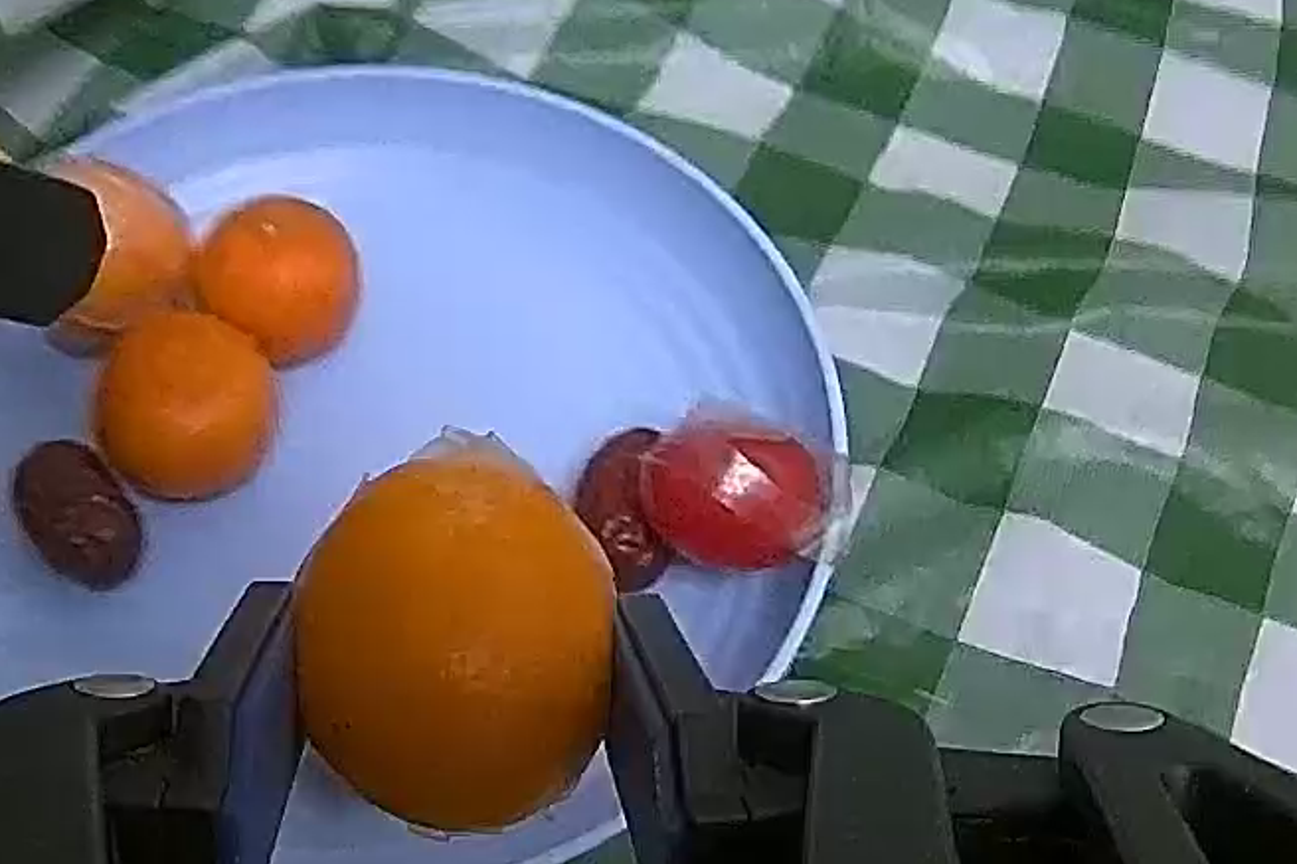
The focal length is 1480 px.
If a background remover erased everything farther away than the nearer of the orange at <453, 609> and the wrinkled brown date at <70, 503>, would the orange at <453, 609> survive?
yes
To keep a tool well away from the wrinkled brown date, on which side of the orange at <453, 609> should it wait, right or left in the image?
right
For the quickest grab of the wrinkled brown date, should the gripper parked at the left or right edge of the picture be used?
left
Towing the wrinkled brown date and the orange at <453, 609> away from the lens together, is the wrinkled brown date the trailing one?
no
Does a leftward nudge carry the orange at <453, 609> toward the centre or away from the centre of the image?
away from the centre
